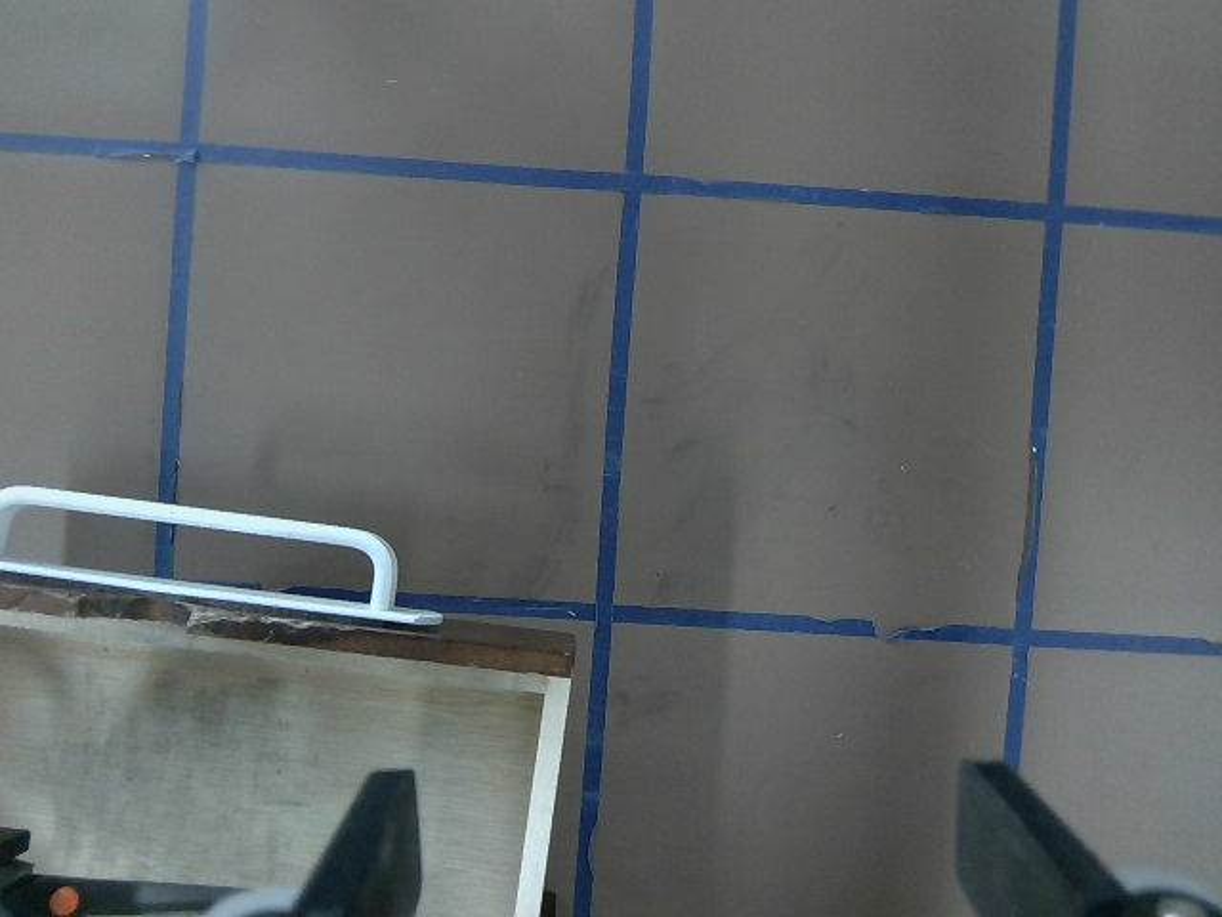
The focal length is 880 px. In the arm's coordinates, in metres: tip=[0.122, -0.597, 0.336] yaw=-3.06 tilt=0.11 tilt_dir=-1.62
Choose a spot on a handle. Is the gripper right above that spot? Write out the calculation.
Handle: at (14, 497)
Going straight down, the gripper lands at: (630, 573)
Error right in the picture ≈ -0.247 m
Error up in the picture ≈ 0.049 m
Picture right, in the arm's axes = (cos(yaw), sin(yaw)) = (cos(-3.06), sin(-3.06)) = (-0.997, -0.082)
Picture up, in the arm's axes = (-sin(yaw), cos(yaw)) = (0.082, -0.997)
Move = error right * picture right + error up * picture up = -0.247 * (-0.997, -0.082) + 0.049 * (0.082, -0.997) = (0.250, -0.029) m
Goal = tip + move = (0.122, -0.597) + (0.250, -0.029) = (0.372, -0.626) m
Length of the move = sqrt(0.250^2 + (-0.029)^2) = 0.252 m
Lined up (within 0.02 m)? 0.252 >= 0.02, so no
